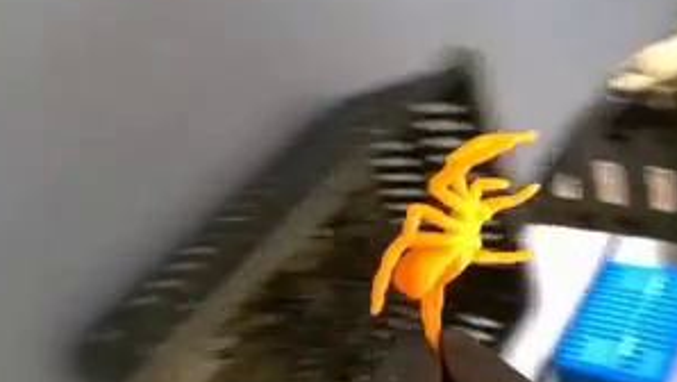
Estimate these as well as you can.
Input: What's the depth of pixel (319, 324) in this frame?
Output: 27.4cm.
Input: What's the depth of pixel (516, 17) in this frame?
Output: 36.1cm.
Input: What's the depth of pixel (630, 346) in this frame?
Output: 255.8cm.
